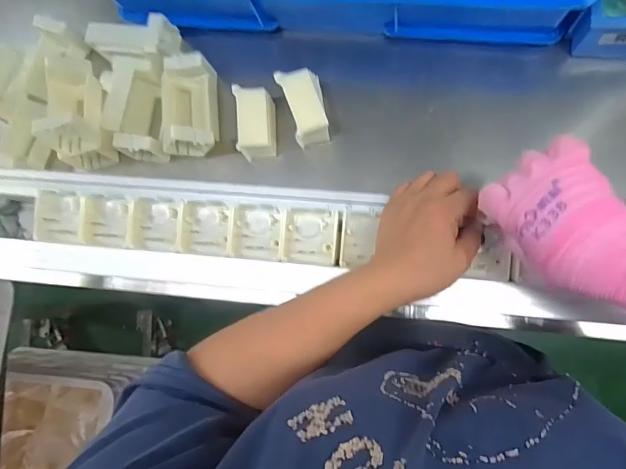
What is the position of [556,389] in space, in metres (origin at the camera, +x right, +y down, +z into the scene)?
(0.159, 0.101, 0.261)

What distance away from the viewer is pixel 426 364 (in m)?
0.311

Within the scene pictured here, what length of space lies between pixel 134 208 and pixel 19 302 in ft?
3.764

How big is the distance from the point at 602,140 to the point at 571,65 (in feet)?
0.650

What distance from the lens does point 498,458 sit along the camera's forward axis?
215 mm

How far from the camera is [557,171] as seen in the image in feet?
0.905

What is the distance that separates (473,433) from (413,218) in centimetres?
16.1

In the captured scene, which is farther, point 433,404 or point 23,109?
point 23,109

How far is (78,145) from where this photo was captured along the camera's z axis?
1.781 feet

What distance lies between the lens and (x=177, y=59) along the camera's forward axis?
54.7 centimetres

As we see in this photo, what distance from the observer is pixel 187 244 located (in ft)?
1.366

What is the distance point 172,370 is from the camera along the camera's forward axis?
0.312 m

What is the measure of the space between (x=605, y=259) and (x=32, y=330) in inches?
61.48

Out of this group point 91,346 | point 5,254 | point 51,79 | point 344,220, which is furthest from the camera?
point 91,346

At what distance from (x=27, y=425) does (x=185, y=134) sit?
91.2cm

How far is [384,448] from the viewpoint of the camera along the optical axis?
219mm

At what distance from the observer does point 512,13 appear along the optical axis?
1.620ft

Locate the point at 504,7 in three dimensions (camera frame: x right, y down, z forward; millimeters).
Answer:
(235, -278, 495)

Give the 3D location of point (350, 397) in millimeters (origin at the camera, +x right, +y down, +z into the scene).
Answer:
(23, 98, 251)

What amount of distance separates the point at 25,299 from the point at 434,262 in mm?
1368

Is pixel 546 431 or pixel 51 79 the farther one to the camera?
pixel 51 79

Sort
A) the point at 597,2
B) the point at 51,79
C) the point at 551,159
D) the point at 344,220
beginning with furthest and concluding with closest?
1. the point at 51,79
2. the point at 597,2
3. the point at 344,220
4. the point at 551,159

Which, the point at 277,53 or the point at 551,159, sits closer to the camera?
the point at 551,159
